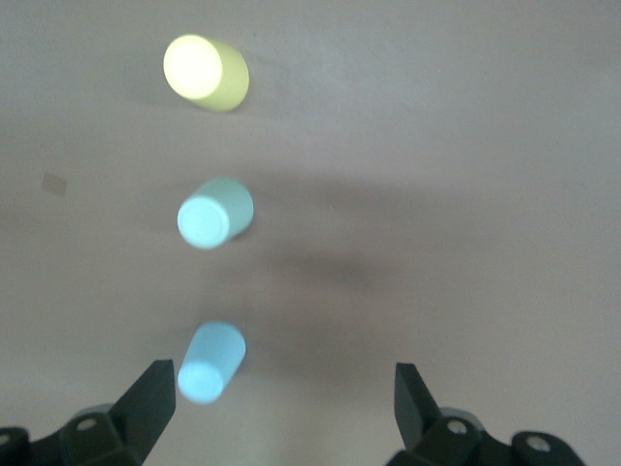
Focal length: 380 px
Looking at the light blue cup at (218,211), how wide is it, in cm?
6.4 cm
